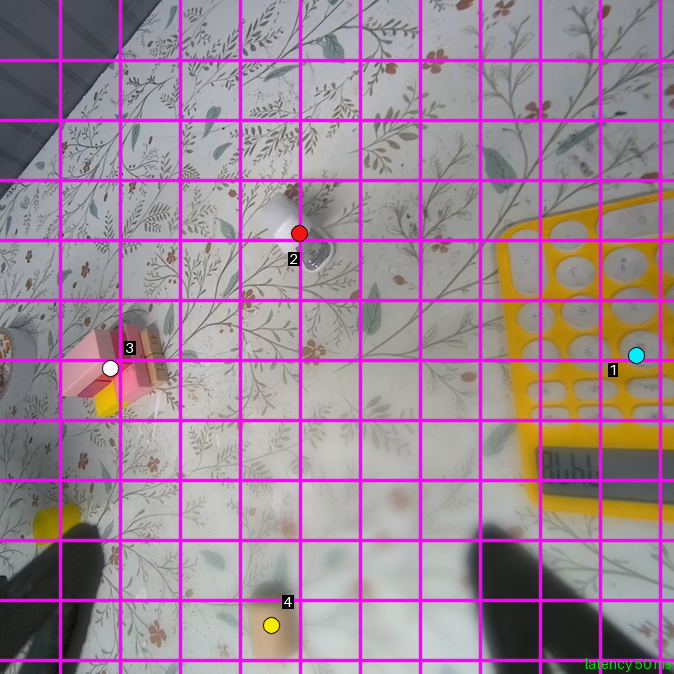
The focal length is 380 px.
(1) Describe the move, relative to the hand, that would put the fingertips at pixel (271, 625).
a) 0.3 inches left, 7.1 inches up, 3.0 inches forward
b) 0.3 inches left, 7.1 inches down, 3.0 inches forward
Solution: b) 0.3 inches left, 7.1 inches down, 3.0 inches forward
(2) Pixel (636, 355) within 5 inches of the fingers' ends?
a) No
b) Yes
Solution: a) No
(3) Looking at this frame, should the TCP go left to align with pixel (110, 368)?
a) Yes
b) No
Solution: a) Yes
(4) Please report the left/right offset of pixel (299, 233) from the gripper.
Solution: 0.4 inches right
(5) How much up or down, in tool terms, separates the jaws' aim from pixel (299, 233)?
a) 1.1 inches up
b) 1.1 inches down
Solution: a) 1.1 inches up
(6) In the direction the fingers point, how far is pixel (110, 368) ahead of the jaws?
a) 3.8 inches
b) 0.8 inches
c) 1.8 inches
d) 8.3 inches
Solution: d) 8.3 inches
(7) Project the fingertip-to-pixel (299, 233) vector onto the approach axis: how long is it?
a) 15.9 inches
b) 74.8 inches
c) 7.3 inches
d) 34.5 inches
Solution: c) 7.3 inches
